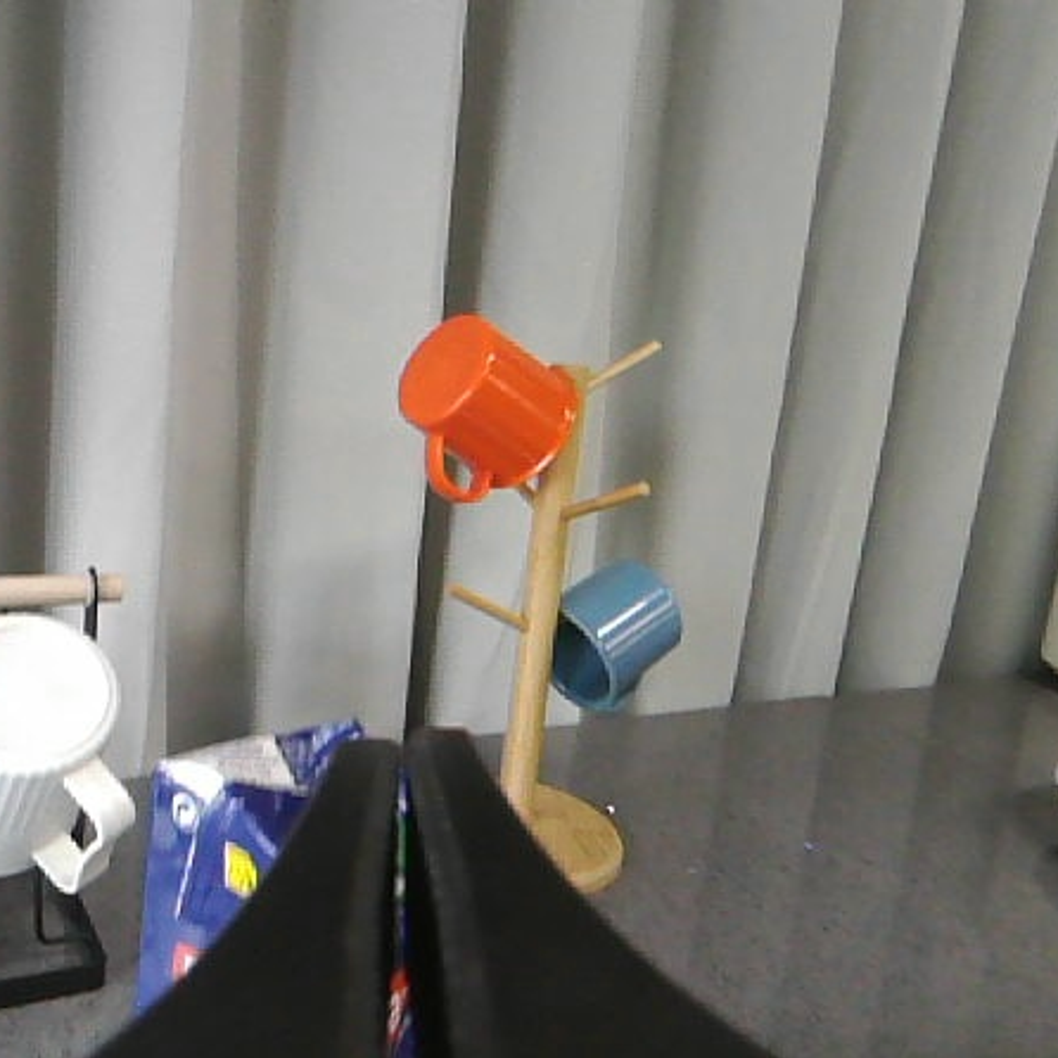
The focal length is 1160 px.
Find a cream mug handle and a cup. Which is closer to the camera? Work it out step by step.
Cream mug handle: at (69, 864), depth ~ 50.5 cm
Cup: at (485, 402), depth ~ 57.0 cm
Compare the depths: 50.5 < 57.0
Closer to the camera: cream mug handle
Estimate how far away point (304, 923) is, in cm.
7.9
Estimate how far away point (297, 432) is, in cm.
71.9
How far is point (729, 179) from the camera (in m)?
0.82
